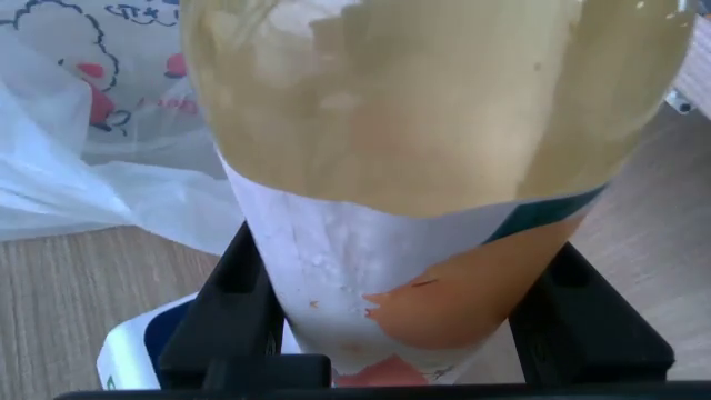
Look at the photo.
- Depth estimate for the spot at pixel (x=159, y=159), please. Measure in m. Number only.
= 0.270
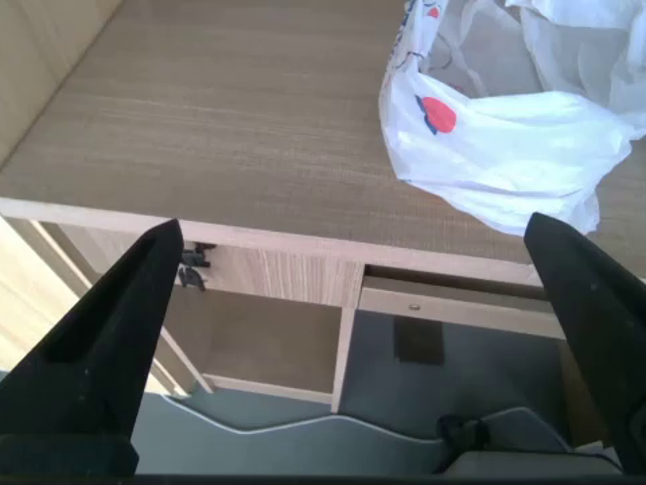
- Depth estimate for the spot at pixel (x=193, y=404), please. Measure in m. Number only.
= 0.873
